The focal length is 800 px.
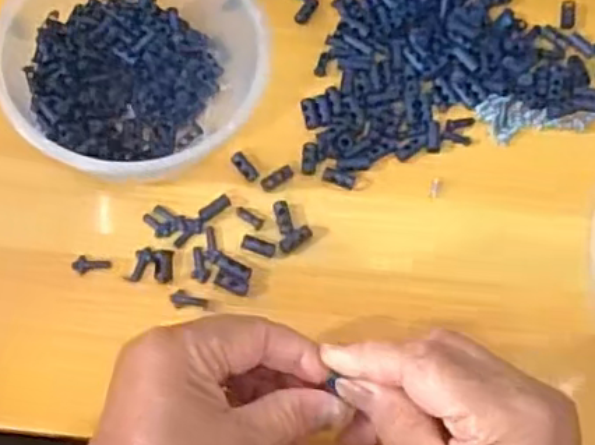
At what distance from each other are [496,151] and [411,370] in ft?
0.638

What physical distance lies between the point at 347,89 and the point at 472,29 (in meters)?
0.090

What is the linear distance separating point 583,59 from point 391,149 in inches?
5.38

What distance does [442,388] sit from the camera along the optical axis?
31.3 centimetres

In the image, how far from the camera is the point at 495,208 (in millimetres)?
458

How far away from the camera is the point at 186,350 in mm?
317

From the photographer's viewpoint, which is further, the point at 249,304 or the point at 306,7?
the point at 306,7

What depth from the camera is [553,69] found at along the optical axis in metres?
0.492

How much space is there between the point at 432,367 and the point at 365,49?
23.4 cm

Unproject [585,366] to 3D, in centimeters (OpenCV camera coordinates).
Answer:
(14.6, 7.3, 43.8)

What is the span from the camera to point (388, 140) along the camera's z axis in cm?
46.7

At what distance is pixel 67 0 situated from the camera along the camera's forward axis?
1.459 ft

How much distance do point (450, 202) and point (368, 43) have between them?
0.110 meters

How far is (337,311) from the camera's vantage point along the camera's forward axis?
1.411ft

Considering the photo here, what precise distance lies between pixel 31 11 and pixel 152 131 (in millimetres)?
96

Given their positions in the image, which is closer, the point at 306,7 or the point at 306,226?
the point at 306,226

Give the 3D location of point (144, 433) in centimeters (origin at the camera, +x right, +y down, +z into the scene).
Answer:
(-5.9, 8.0, 30.5)

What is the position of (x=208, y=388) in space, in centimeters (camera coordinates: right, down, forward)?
(-3.6, 6.5, 31.9)

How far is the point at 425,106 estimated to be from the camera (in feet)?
1.568

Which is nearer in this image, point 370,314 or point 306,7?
point 370,314

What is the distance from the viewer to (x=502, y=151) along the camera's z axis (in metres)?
0.475
